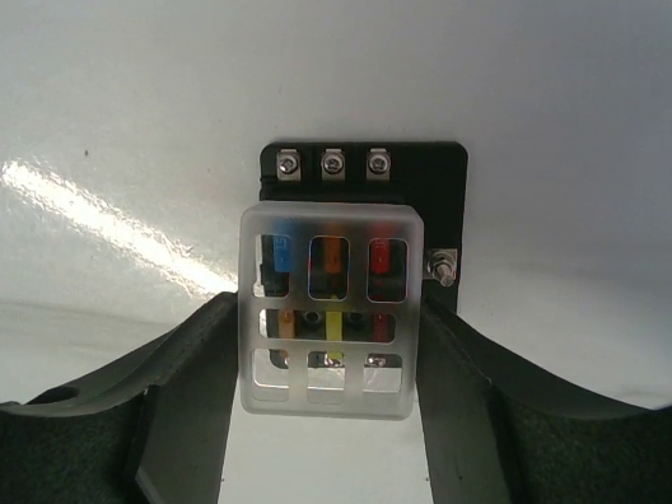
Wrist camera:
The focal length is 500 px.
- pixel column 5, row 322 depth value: 19.9 centimetres
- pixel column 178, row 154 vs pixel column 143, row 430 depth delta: 10.4 centimetres
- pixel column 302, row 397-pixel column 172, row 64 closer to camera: pixel column 302, row 397
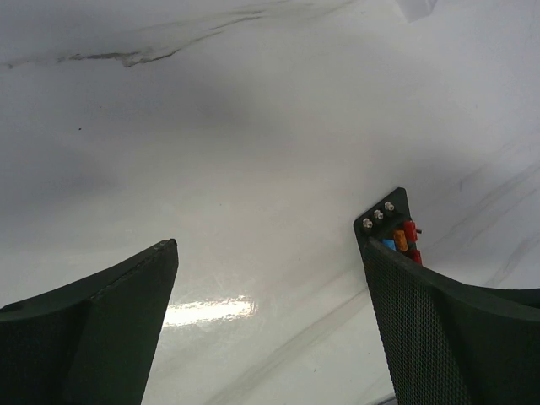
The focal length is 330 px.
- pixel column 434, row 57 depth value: 31.1 centimetres
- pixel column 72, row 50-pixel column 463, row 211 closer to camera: pixel column 72, row 50
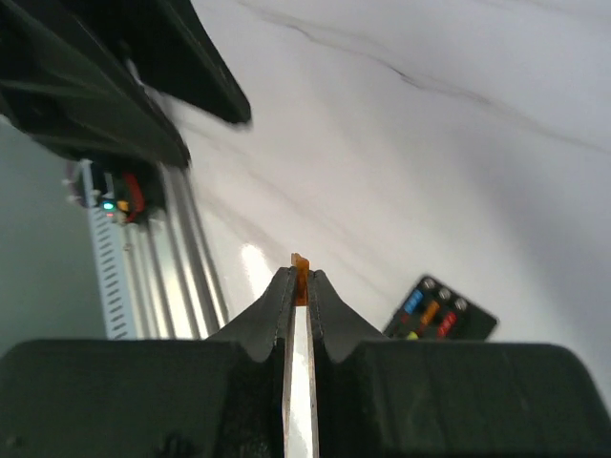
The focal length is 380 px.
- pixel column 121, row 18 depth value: 16.8 centimetres
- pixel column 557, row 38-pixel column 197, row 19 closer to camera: pixel column 197, row 19
